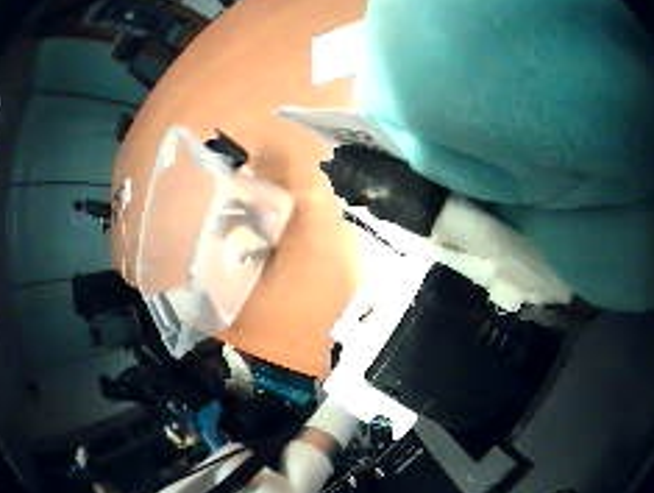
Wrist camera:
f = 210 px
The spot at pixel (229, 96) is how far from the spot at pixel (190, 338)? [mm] 642mm
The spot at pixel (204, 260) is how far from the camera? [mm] 271mm
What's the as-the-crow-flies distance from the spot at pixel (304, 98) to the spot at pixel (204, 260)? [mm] 365mm
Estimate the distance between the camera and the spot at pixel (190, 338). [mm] 368mm
